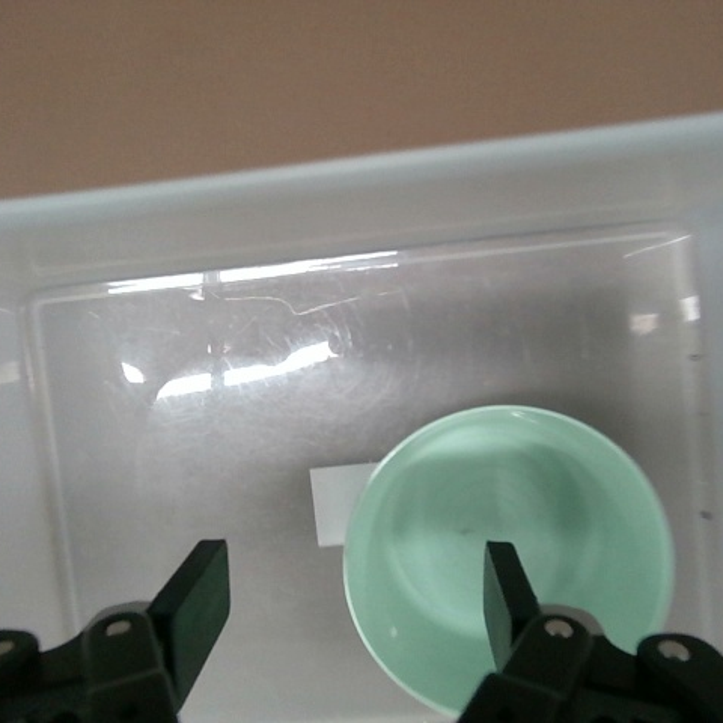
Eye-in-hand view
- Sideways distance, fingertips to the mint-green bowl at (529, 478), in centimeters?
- It comes to 6.9 cm right.
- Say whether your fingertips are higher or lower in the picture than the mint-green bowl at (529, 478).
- The fingertips are lower in the picture.
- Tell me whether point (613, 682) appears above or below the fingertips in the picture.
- Point (613, 682) appears below the fingertips in the picture.
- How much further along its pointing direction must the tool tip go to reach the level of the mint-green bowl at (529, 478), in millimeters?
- The mint-green bowl at (529, 478): 88 mm.
